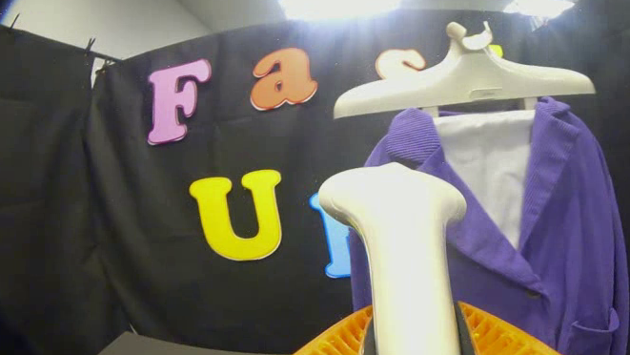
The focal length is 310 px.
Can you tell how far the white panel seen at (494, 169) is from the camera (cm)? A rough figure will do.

33 cm

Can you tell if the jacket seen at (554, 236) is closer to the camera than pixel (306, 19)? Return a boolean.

True

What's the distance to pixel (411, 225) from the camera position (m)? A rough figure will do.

0.14 m

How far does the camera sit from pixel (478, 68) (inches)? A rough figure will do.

14 in

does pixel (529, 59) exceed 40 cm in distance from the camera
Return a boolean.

True

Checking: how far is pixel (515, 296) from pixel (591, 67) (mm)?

898 mm

